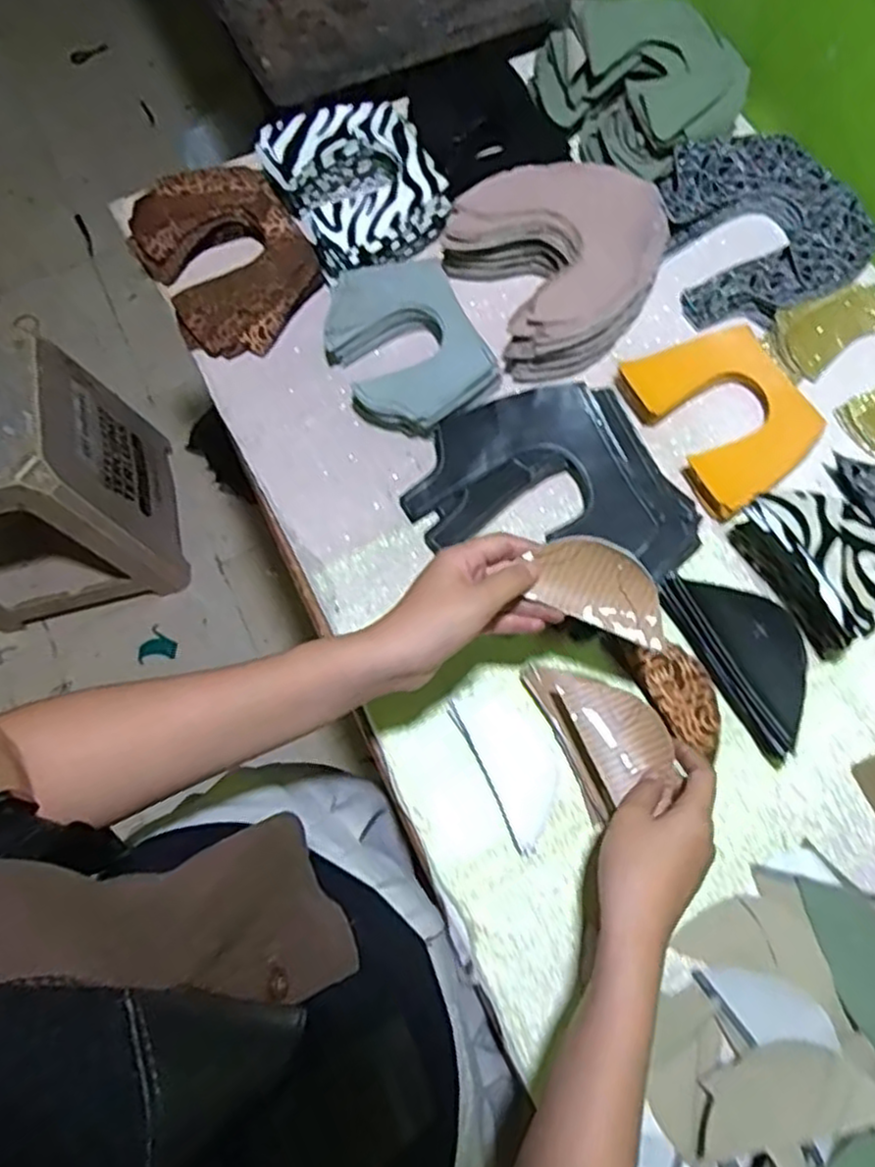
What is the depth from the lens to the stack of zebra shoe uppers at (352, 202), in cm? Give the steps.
Edges: (319, 106), (402, 260)
True size across the line of sight: about 16.3 cm
Apparent size = sqrt((402 - 319)^2 + (260 - 106)^2) = 175 px
Focal length: about 720 px
Depth = focal length * true size / apparent size = 720 * 16.3 / 175 = 67.1 cm
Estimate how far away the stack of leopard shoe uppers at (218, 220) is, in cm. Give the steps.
Edges: (165, 178), (267, 353)
True size across the line of sight: about 18.6 cm
Apparent size = sqrt((267 - 165)^2 + (353 - 178)^2) = 203 px
Depth = focal length * true size / apparent size = 720 * 18.6 / 203 = 66.0 cm
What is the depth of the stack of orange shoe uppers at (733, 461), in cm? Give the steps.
Edges: (669, 347), (775, 486)
True size across the line of sight: about 14.8 cm
Apparent size = sqrt((775 - 669)^2 + (486 - 347)^2) = 175 px
Depth = focal length * true size / apparent size = 720 * 14.8 / 175 = 60.9 cm
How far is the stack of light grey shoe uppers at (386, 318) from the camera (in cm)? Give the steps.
Edges: (340, 277), (432, 431)
True size across the line of sight: about 15.6 cm
Apparent size = sqrt((432 - 340)^2 + (431 - 277)^2) = 179 px
Depth = focal length * true size / apparent size = 720 * 15.6 / 179 = 62.7 cm
